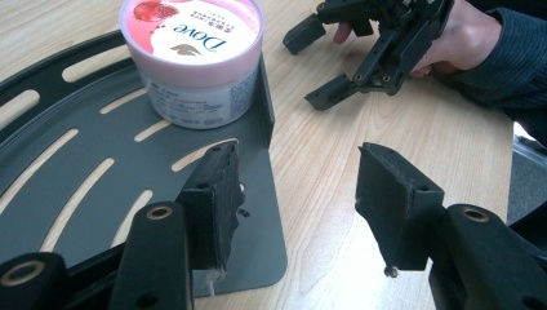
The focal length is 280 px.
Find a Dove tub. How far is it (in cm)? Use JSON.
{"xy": [194, 38], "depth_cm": 18.1}
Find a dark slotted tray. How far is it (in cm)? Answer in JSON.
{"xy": [101, 146], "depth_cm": 21.1}
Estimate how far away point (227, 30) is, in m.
0.189
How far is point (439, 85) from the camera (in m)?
0.301
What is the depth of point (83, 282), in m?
0.061
